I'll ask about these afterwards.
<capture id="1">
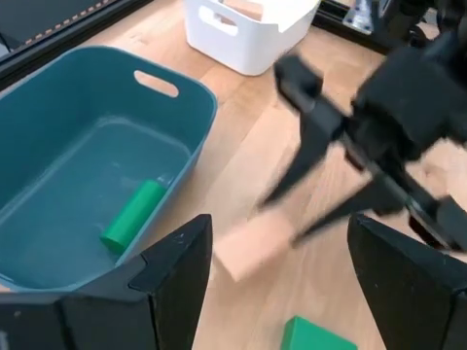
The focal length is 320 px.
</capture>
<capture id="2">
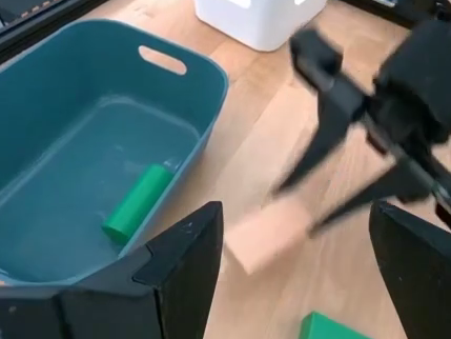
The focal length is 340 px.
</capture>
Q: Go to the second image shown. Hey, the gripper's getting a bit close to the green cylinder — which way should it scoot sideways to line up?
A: left
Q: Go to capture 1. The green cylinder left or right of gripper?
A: left
